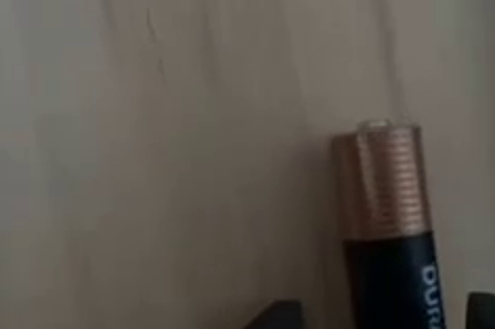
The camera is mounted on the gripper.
1. How far away does the copper-topped battery at <378, 151> sit from the point where this was shot?
10 cm.
